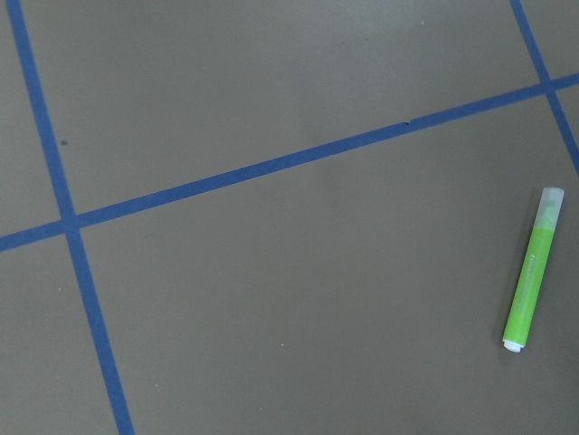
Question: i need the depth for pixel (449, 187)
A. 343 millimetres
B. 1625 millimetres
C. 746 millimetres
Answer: A

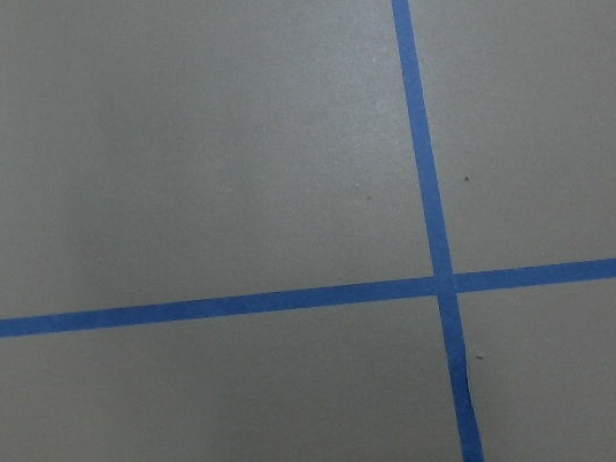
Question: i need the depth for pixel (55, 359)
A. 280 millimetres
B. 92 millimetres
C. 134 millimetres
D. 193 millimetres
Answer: A

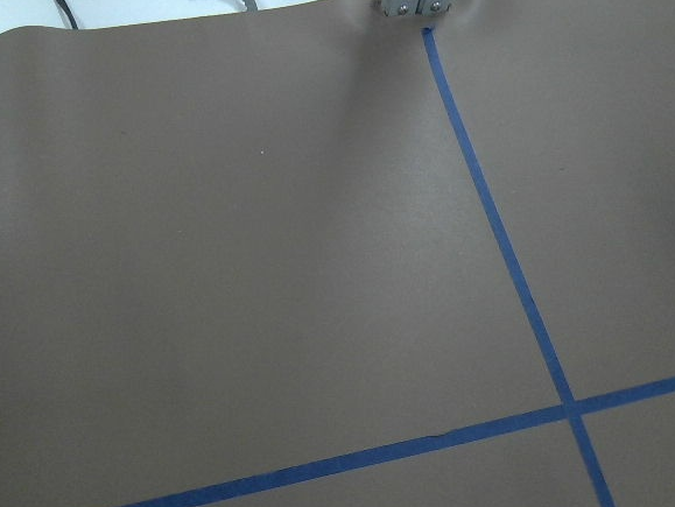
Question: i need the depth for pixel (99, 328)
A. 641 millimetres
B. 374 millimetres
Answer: B

